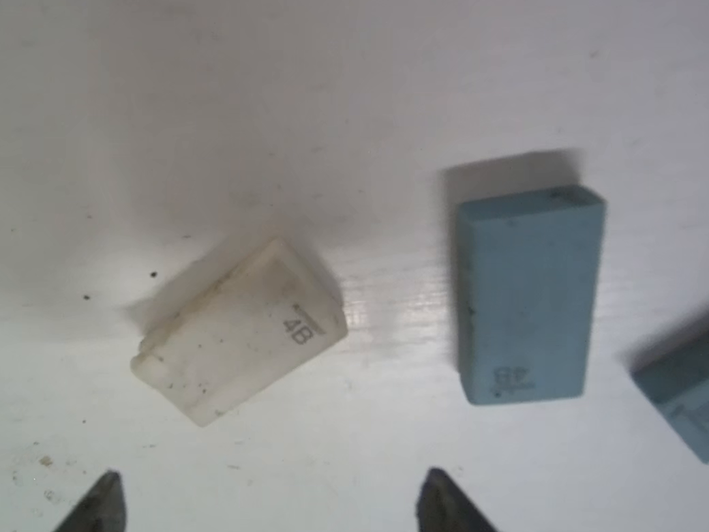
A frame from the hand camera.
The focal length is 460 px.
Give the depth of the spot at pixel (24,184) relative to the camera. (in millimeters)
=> 87
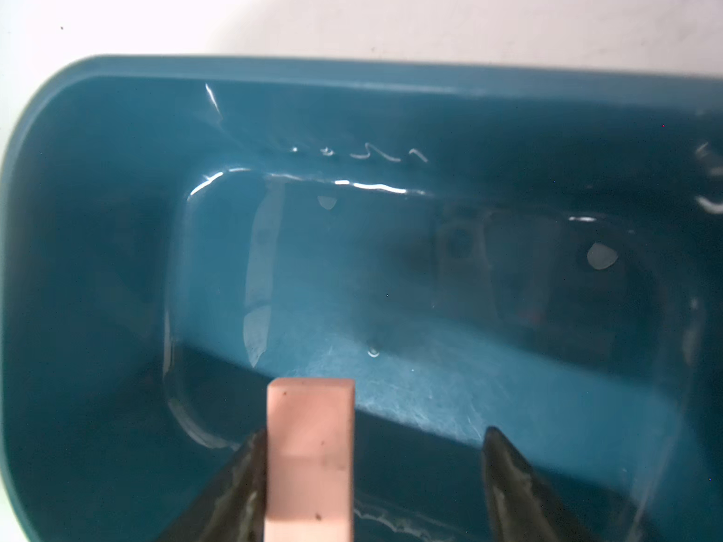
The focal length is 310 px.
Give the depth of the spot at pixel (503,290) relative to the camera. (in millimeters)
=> 119
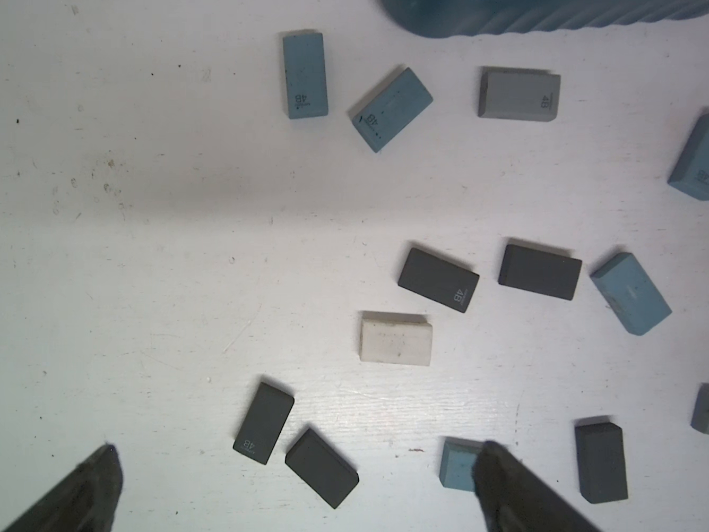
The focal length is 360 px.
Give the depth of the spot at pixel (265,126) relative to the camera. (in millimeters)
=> 222
